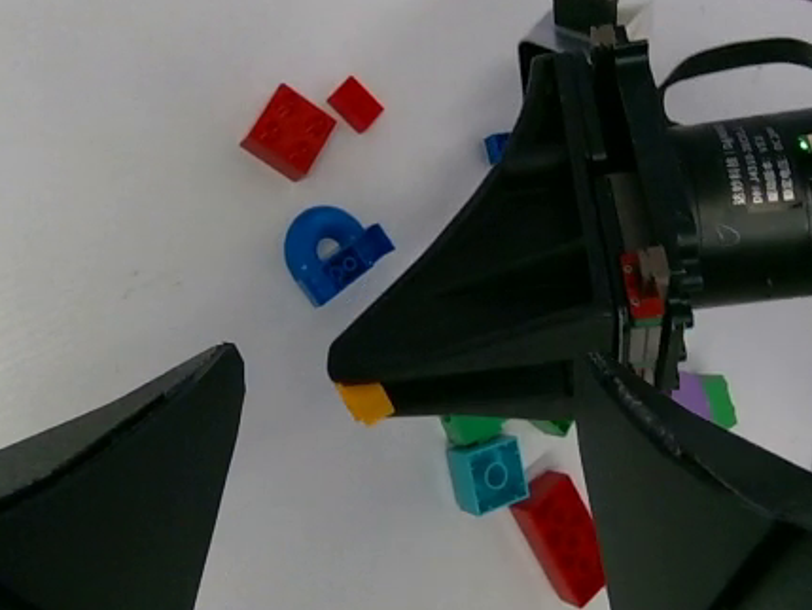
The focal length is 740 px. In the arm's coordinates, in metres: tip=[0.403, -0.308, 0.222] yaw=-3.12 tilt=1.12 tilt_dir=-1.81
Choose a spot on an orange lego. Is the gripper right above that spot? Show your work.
Orange lego: at (366, 402)
Where the gripper would land: (208, 380)
Offset right in the image ≈ 0.018 m
Offset up in the image ≈ -0.008 m
Image right, in the arm's axes = (cos(yaw), sin(yaw)) = (cos(-3.12), sin(-3.12)) = (-1.000, -0.022)
Image up, in the arm's axes = (-sin(yaw), cos(yaw)) = (0.022, -1.000)
Move = offset right × image right + offset up × image up = 0.018 × (-1.000, -0.022) + (-0.008) × (0.022, -1.000) = (-0.018, 0.008) m
Target = tip + move = (0.403, -0.308) + (-0.018, 0.008) = (0.385, -0.300) m
Length of the move = √((-0.018)² + 0.008²) = 0.01970 m
Lined up (within 0.02 m)? 0.01970 < 0.02, so yes
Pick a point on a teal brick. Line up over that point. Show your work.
Teal brick: at (487, 474)
Where the gripper would land: (208, 380)
Offset right in the image ≈ 0.134 m
Offset up in the image ≈ -0.044 m
Image right, in the arm's axes = (cos(yaw), sin(yaw)) = (cos(-3.12), sin(-3.12)) = (-1.000, -0.022)
Image up, in the arm's axes = (-sin(yaw), cos(yaw)) = (0.022, -1.000)
Move = offset right × image right + offset up × image up = 0.134 × (-1.000, -0.022) + (-0.044) × (0.022, -1.000) = (-0.135, 0.041) m
Target = tip + move = (0.403, -0.308) + (-0.135, 0.041) = (0.268, -0.267) m
Length of the move = √((-0.135)² + 0.041²) = 0.141 m
Lined up already (within 0.02 m)? 0.141 ≥ 0.02, so no
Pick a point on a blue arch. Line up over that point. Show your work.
Blue arch: at (334, 251)
Where the gripper would land: (208, 380)
Offset right in the image ≈ 0.053 m
Offset up in the image ≈ 0.062 m
Image right, in the arm's axes = (cos(yaw), sin(yaw)) = (cos(-3.12), sin(-3.12)) = (-1.000, -0.022)
Image up, in the arm's axes = (-sin(yaw), cos(yaw)) = (0.022, -1.000)
Move = offset right × image right + offset up × image up = 0.053 × (-1.000, -0.022) + 0.062 × (0.022, -1.000) = (-0.052, -0.063) m
Target = tip + move = (0.403, -0.308) + (-0.052, -0.063) = (0.351, -0.371) m
Length of the move = √((-0.052)² + (-0.063)²) = 0.082 m
Lined up already (within 0.02 m)? 0.082 ≥ 0.02, so no
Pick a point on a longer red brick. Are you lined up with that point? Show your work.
Longer red brick: at (561, 535)
Where the gripper would land: (208, 380)
Offset right in the image ≈ 0.180 m
Offset up in the image ≈ -0.077 m
Image right, in the arm's axes = (cos(yaw), sin(yaw)) = (cos(-3.12), sin(-3.12)) = (-1.000, -0.022)
Image up, in the arm's axes = (-sin(yaw), cos(yaw)) = (0.022, -1.000)
Move = offset right × image right + offset up × image up = 0.180 × (-1.000, -0.022) + (-0.077) × (0.022, -1.000) = (-0.182, 0.073) m
Target = tip + move = (0.403, -0.308) + (-0.182, 0.073) = (0.221, -0.235) m
Length of the move = √((-0.182)² + 0.073²) = 0.196 m
Lined up (within 0.02 m)? 0.196 ≥ 0.02, so no
